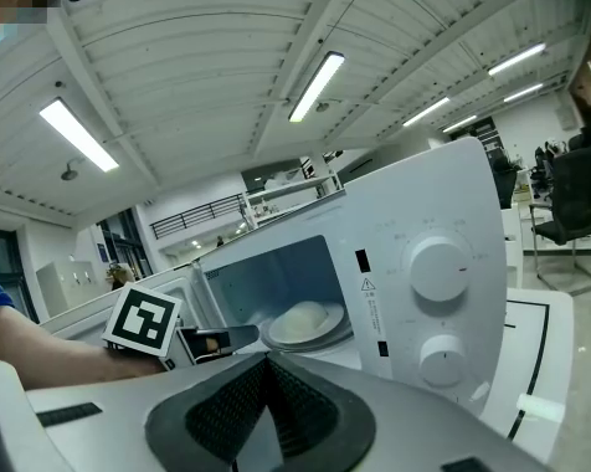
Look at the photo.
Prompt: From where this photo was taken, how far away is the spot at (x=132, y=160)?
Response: Approximately 2.12 metres.

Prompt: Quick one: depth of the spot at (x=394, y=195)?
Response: Approximately 0.12 metres.

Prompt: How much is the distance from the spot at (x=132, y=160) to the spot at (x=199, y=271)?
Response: Approximately 3.07 metres.

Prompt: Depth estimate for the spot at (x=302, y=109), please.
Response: Approximately 2.35 metres.

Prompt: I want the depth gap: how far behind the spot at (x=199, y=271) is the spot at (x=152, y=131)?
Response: Approximately 1.52 metres.

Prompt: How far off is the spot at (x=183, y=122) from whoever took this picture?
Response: Approximately 2.06 metres.

